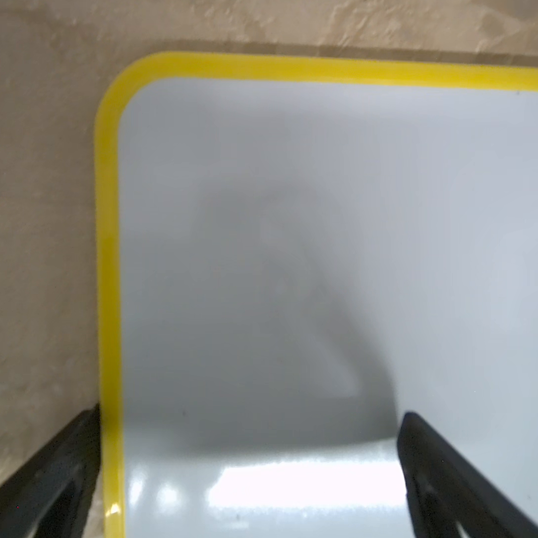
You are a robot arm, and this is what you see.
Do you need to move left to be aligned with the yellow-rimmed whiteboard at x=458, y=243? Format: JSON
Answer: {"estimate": false}
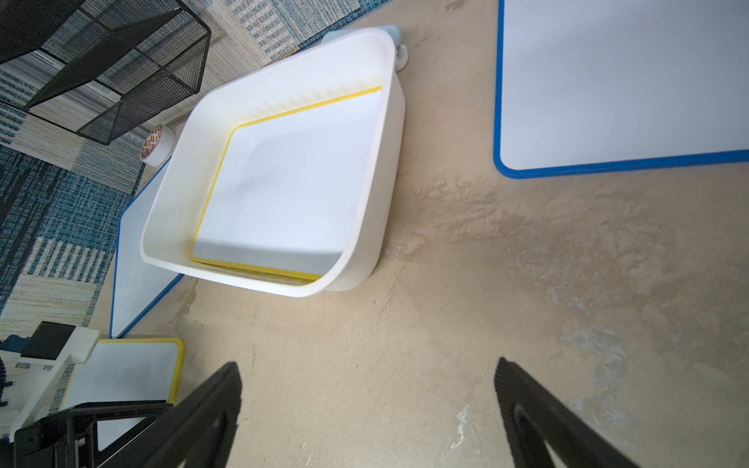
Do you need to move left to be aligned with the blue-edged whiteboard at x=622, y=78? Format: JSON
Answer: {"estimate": false}
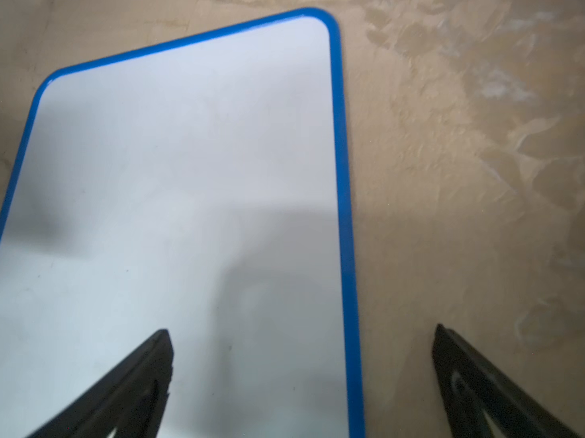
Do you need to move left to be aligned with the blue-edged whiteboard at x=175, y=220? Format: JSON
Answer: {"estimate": true}
